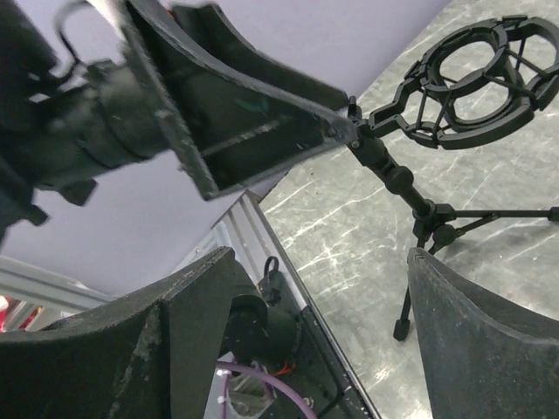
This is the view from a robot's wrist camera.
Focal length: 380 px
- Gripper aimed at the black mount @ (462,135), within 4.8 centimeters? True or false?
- False
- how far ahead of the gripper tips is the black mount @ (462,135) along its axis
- ~9.1 centimeters
